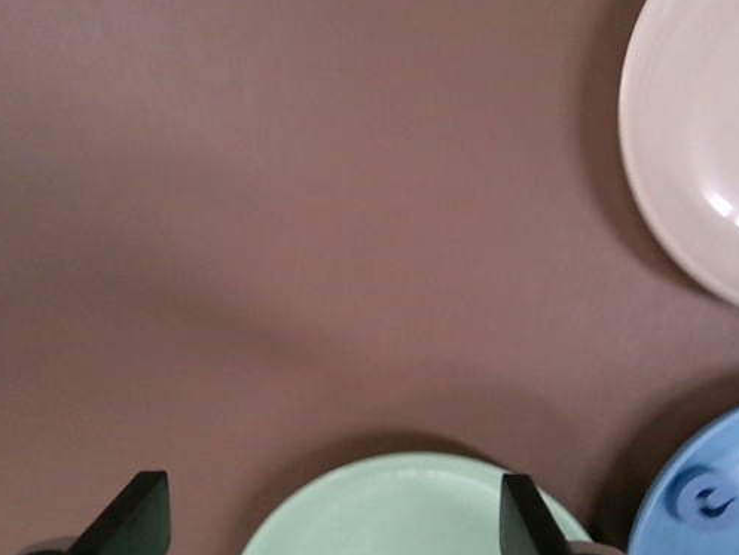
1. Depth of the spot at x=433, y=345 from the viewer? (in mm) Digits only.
296
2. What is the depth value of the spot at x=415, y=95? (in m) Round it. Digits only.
0.29
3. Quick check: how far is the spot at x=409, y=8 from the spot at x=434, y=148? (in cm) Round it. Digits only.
7
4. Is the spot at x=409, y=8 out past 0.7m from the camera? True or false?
false
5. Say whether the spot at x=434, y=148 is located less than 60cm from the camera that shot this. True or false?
true
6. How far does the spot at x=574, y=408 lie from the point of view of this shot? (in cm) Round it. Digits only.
30
